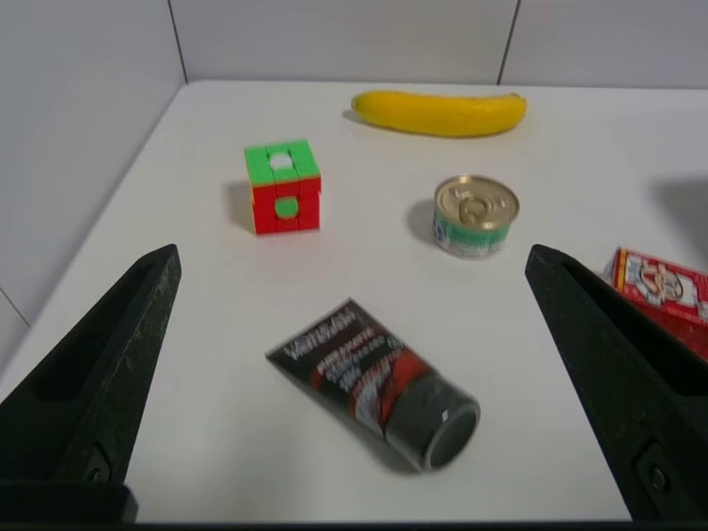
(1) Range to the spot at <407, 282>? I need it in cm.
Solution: Roughly 37.4 centimetres
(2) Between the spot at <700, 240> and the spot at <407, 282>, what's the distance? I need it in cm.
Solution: Roughly 24.9 centimetres
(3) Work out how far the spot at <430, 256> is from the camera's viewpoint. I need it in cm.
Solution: Roughly 39.3 centimetres
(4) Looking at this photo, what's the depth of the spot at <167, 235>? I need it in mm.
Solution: Roughly 402 millimetres
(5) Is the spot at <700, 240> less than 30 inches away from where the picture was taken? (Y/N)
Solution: Y
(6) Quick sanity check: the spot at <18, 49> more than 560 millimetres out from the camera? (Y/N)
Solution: N
